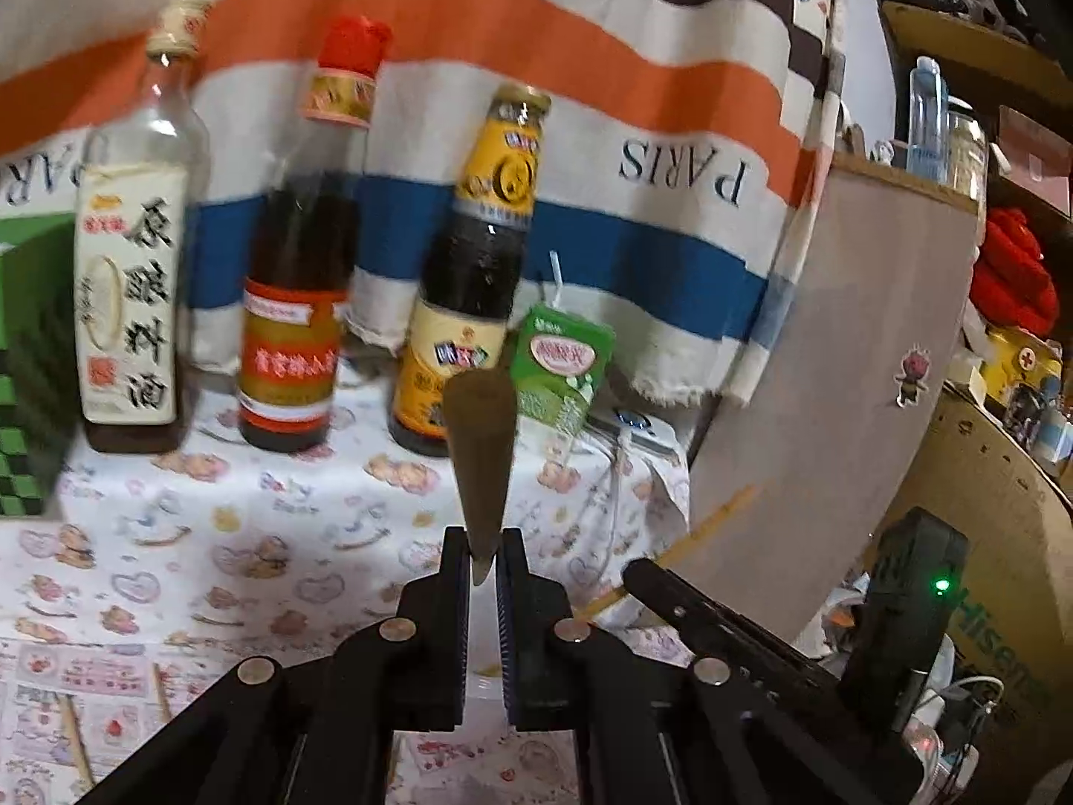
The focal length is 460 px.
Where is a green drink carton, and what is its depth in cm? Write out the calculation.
Pixel: (562, 354)
Edges: (530, 443), (575, 316)
Size in pixels = √((575 − 530)² + (443 − 316)²) = 135 px
Physical size ≈ 10.2 cm
Distance from the camera = focal length × physical size / size in pixels = 460 × 10.2 / 135 = 34.8 cm
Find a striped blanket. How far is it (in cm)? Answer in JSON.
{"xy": [686, 55], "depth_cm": 23.7}
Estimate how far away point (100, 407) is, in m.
0.190
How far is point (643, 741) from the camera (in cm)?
4.9
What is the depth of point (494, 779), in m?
0.234
